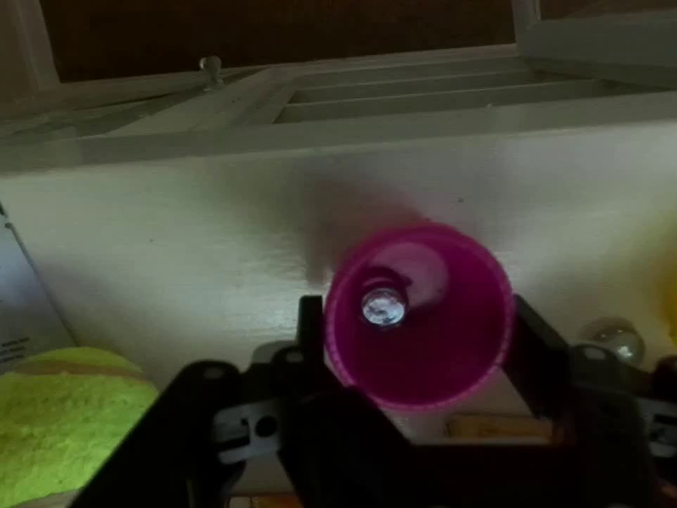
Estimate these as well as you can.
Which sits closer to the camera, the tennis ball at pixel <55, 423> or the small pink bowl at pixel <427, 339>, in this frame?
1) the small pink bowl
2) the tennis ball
2)

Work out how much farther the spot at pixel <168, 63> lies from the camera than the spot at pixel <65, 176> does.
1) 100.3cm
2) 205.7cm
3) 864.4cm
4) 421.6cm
1)

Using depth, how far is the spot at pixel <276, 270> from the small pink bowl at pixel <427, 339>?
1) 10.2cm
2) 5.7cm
2)

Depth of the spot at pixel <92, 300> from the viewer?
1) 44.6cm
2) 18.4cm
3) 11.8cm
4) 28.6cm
2)

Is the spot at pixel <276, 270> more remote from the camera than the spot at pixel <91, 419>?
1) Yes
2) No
1)

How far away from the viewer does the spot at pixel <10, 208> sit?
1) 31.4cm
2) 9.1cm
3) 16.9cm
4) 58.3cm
3)

